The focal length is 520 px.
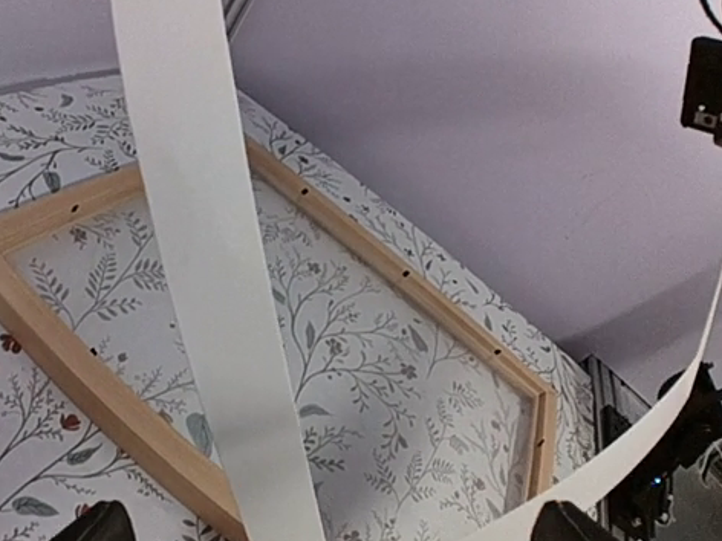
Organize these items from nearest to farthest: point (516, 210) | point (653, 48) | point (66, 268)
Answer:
point (66, 268)
point (653, 48)
point (516, 210)

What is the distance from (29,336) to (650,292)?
2.371ft

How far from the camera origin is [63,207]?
12.25 inches

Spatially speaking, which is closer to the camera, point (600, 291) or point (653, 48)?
point (653, 48)

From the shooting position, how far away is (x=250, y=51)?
27.99 inches

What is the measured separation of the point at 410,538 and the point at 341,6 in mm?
632

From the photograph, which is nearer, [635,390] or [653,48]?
[653,48]

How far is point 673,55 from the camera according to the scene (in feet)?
1.752

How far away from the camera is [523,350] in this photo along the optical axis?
605mm

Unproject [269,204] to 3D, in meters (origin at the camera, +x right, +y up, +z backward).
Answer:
(-0.090, 0.066, -0.511)

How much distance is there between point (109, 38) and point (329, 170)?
31.3cm

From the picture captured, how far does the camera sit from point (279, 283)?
432mm

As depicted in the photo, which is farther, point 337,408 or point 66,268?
point 337,408

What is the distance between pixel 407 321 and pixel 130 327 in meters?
0.272

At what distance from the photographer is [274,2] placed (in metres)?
0.672

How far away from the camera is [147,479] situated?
0.247 meters

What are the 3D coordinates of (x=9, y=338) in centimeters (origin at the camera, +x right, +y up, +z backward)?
(-20.0, -3.9, -24.9)

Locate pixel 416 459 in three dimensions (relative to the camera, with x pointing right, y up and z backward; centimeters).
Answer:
(4.3, -14.3, -37.6)

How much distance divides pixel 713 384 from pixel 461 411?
0.932 ft

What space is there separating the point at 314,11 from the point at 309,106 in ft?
0.449

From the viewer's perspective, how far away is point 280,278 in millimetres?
436

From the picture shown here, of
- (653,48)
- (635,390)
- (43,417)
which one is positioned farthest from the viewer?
(635,390)

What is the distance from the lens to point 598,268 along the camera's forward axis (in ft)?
2.203
